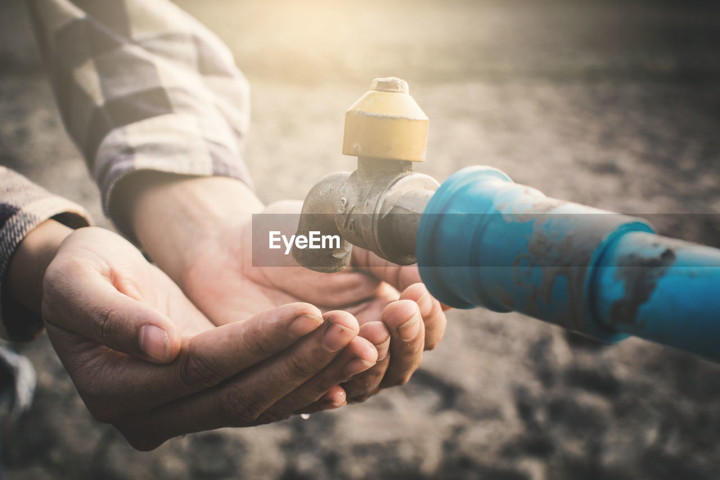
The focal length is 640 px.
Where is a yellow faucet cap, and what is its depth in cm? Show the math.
Pixel: (386, 123)
Endpoints: (345, 120), (427, 128)
Apparent span = sqrt((427 - 345)**2 + (128 - 120)**2) = 82 px
Physical span ~ 3.4 cm
Distance from the camera = focal length * physical span / apparent span = 640 * 3.4 / 82 = 26.5 cm
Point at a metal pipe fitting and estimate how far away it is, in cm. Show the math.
Pixel: (373, 184)
Endpoints: (337, 271), (406, 84)
Apparent span = sqrt((406 - 337)**2 + (271 - 84)**2) = 199 px
Physical span ~ 8.4 cm
Distance from the camera = focal length * physical span / apparent span = 640 * 8.4 / 199 = 27.0 cm
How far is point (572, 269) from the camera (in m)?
0.20
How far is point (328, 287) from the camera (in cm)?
36.6
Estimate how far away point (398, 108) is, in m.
0.26
